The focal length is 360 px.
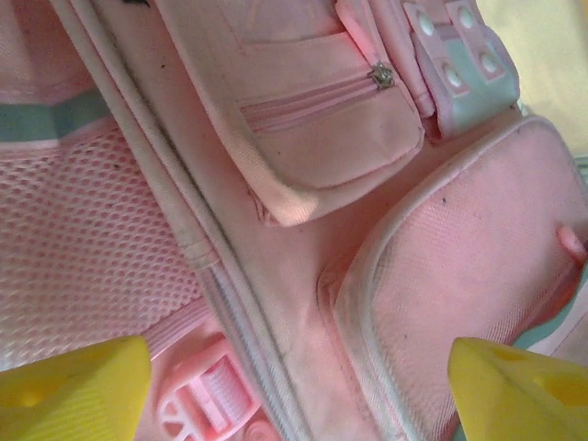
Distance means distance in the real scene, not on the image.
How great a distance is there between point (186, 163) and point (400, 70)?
13.0 centimetres

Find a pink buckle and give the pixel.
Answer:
(207, 404)

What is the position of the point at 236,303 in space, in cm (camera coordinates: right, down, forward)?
(-1.7, 2.5, 11.4)

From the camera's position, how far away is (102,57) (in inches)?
3.92

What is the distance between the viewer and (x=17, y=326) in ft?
0.322

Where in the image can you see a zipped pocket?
[331, 119]

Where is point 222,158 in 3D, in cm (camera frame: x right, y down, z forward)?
(-2.3, -2.1, 11.9)

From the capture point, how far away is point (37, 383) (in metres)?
0.070

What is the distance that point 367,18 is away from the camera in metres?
0.167

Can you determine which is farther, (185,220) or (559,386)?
(185,220)

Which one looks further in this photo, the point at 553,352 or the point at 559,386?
the point at 553,352

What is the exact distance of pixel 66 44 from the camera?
109 millimetres

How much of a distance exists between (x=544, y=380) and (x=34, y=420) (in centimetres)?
9.0

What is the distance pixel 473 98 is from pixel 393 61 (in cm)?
6.4

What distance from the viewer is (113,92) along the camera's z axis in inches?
4.04

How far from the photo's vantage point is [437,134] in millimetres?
201

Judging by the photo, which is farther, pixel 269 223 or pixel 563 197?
pixel 563 197

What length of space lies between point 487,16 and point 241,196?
458 millimetres

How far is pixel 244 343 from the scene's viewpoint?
0.116 metres
